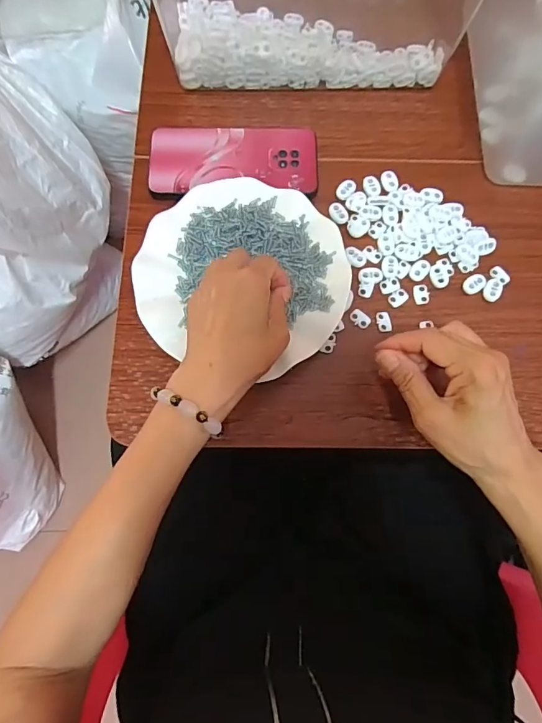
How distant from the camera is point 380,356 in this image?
332 mm

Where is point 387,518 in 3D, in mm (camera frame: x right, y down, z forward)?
(132, 177, 495)

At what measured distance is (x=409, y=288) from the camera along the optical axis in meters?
0.41

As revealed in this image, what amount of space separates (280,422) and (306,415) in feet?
0.08

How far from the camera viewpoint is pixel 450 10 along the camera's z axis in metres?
0.47

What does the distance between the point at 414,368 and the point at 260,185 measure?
0.742 feet

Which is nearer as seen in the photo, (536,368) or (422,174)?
(536,368)

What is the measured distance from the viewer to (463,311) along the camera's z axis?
403 millimetres

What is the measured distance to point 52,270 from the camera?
66.4 cm

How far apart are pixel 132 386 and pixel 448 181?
362 mm

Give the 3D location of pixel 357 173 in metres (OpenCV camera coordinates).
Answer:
(0.086, -0.188, 0.438)

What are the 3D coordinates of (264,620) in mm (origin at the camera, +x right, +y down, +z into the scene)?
(-7, 270, 459)

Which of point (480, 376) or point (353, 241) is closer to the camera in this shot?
point (480, 376)

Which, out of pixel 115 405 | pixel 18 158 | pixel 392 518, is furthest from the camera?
pixel 18 158

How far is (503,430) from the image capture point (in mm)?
291

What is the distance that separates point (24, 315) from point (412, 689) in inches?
27.38

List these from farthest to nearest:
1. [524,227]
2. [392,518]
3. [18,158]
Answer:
[18,158], [392,518], [524,227]

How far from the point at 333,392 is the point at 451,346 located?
0.11 m

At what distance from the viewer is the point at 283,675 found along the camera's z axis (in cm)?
43.8

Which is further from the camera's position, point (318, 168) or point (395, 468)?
point (395, 468)

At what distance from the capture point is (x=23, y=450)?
0.73 m

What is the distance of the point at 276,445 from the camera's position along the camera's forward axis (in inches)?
14.74
